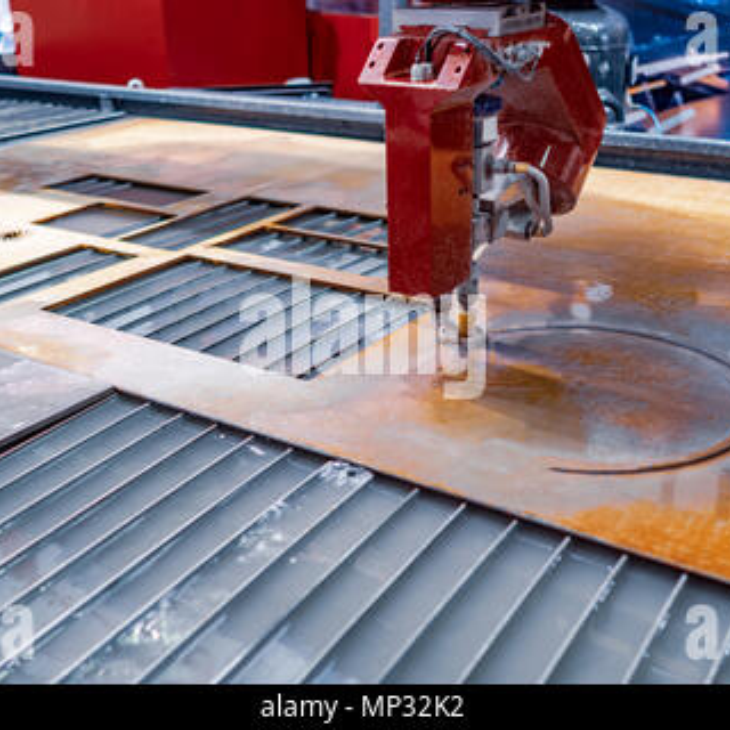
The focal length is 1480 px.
Q: what depth is the circular cut in metal at (621, 398) at
A: approx. 1.68 m
Q: quick q: the red painted metal frame at (445, 142) under 0.8 m from the cam? True or false?
A: false
Q: Determine the distance from the cut hole in plate at (247, 315) to the red painted metal frame at (445, 142).
A: approx. 0.50 m
Q: What's the camera-distance offset of the cut hole in plate at (247, 315) beyond the point at (605, 603)?
A: approx. 0.53 m
Q: What distance is the point at (258, 587) from the camera at?
A: approx. 1.41 m
